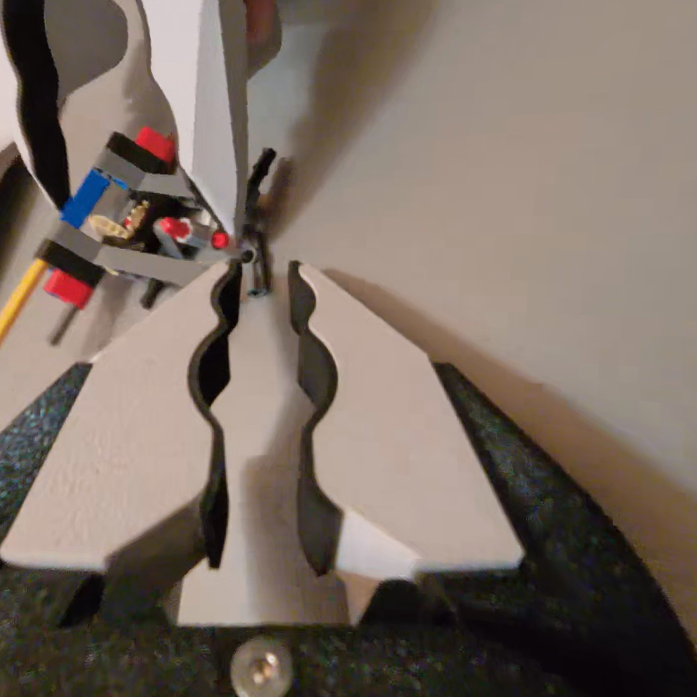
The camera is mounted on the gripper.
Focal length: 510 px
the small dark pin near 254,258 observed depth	16.1 cm
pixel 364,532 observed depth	7.0 cm
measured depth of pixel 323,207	16.5 cm
